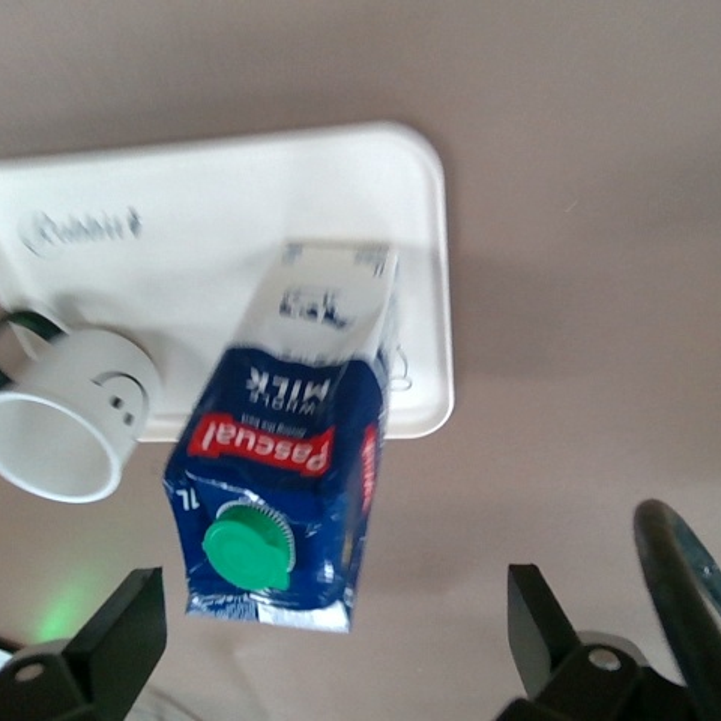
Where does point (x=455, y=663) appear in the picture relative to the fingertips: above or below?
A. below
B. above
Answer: A
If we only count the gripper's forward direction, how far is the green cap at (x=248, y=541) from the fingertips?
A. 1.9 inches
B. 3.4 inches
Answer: A
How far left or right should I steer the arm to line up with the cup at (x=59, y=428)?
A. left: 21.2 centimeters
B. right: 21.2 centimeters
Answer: A
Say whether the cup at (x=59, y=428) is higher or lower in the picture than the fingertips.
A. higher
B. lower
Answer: A
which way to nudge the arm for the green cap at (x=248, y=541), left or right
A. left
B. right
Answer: A
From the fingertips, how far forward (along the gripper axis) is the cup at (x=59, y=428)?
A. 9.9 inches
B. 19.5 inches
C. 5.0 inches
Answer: A
